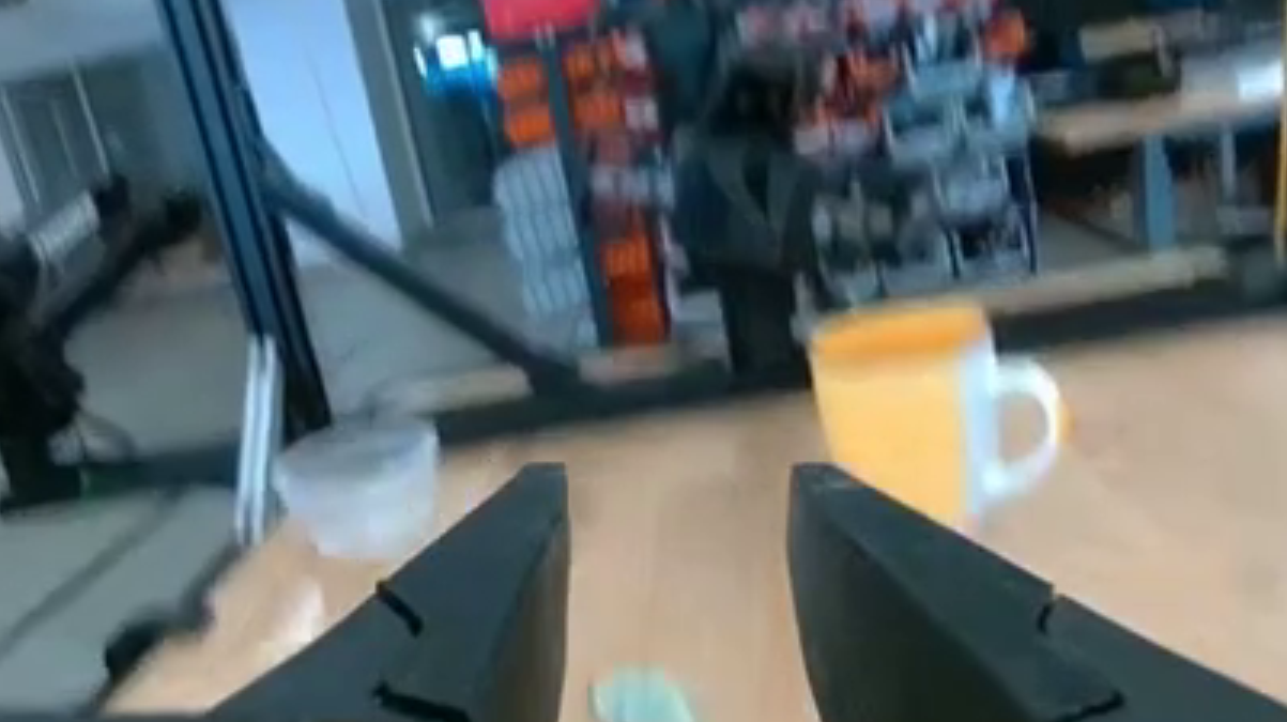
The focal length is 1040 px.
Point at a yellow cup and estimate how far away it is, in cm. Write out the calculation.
Position in the image: (913, 383)
Edges: (837, 318), (1022, 492)
Apparent size = √((1022 - 837)² + (492 - 318)²) = 254 px
True size ≈ 12.0 cm
Distance from the camera = focal length · true size / apparent size = 1040 · 12.0 / 254 = 49.1 cm
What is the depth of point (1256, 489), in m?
0.490
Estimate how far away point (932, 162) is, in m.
2.224
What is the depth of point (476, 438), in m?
0.795
